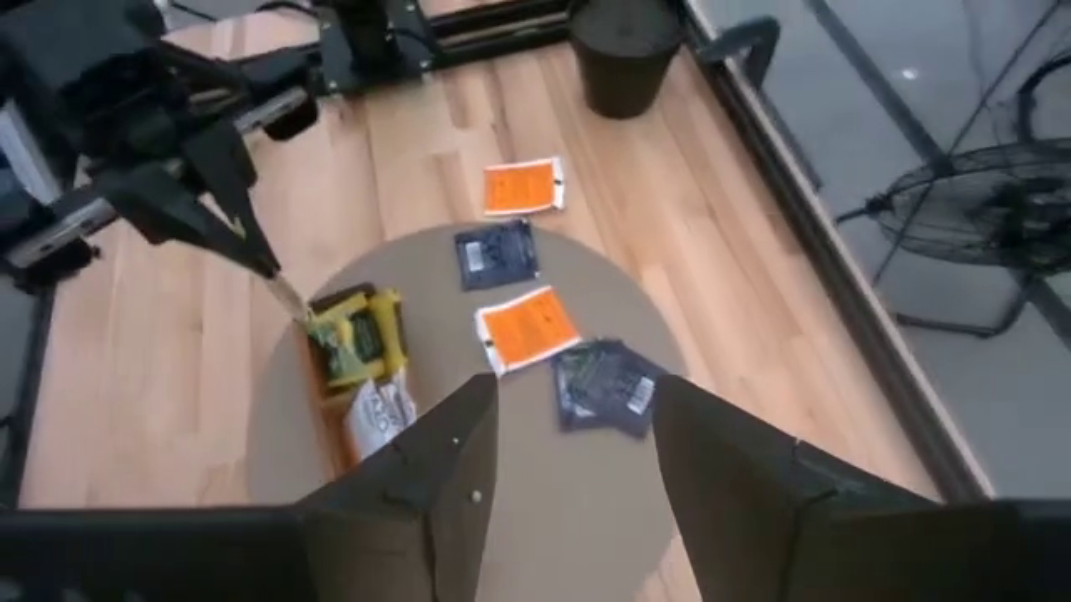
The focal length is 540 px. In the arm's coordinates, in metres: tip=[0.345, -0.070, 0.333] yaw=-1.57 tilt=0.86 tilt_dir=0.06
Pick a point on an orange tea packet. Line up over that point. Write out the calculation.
Orange tea packet: pixel (526, 331)
Going straight down, the gripper lands at: (575, 543)
Offset right in the picture ~ -0.037 m
Offset up in the picture ~ 0.173 m
Picture right, in the arm's axes = (cos(yaw), sin(yaw)) = (cos(-1.57), sin(-1.57)) = (0.001, -1.000)
Picture up, in the arm's axes = (-sin(yaw), cos(yaw)) = (1.000, 0.001)
Move = offset right * picture right + offset up * picture up = -0.037 * (0.001, -1.000) + 0.173 * (1.000, 0.001) = (0.173, 0.037) m
Goal = tip + move = (0.345, -0.070) + (0.173, 0.037) = (0.518, -0.033) m
Length of the move = sqrt(0.173**2 + 0.037**2) = 0.177 m
Lined up before moving (within 0.02 m)? 0.177 >= 0.02, so no
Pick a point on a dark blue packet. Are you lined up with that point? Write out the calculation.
Dark blue packet: pixel (496, 248)
Going straight down, the gripper lands at: (575, 543)
Offset right in the picture ~ -0.067 m
Offset up in the picture ~ 0.262 m
Picture right, in the arm's axes = (cos(yaw), sin(yaw)) = (cos(-1.57), sin(-1.57)) = (0.001, -1.000)
Picture up, in the arm's axes = (-sin(yaw), cos(yaw)) = (1.000, 0.001)
Move = offset right * picture right + offset up * picture up = -0.067 * (0.001, -1.000) + 0.262 * (1.000, 0.001) = (0.262, 0.067) m
Goal = tip + move = (0.345, -0.070) + (0.262, 0.067) = (0.607, -0.003) m
Length of the move = sqrt(0.262**2 + 0.067**2) = 0.270 m
Lined up (within 0.02 m)? 0.270 >= 0.02, so no
